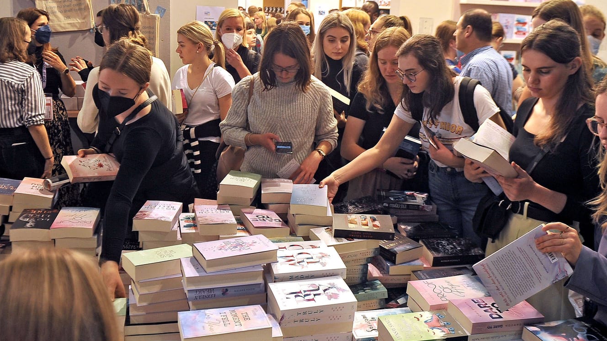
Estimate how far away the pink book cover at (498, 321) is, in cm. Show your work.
Edges: (453, 317), (537, 310)
Real size ≈ 27.2 cm
Apparent size = √((537 − 453)² + (317 − 310)²) = 84 px
Focal length ≈ 560 px
Distance from the camera = focal length × real size / apparent size = 560 × 27.2 / 84 = 181.3 cm
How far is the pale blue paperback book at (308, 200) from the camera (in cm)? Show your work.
Edges: (290, 202), (329, 202)
Real size ≈ 16.9 cm
Apparent size = 329 − 290 = 39 px
Distance from the camera = focal length × real size / apparent size = 560 × 16.9 / 39 = 242.7 cm
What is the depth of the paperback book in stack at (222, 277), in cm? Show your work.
Edges: (182, 274), (263, 267)
Real size ≈ 26.5 cm
Apparent size = √((263 − 182)² + (274 − 267)²) = 81 px
Distance from the camera = focal length × real size / apparent size = 560 × 26.5 / 81 = 183.2 cm
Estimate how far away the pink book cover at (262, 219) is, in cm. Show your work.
Edges: (244, 211), (286, 226)
Real size ≈ 19.2 cm
Apparent size = √((286 − 244)² + (226 − 211)²) = 45 px
Distance from the camera = focal length × real size / apparent size = 560 × 19.2 / 45 = 238.9 cm
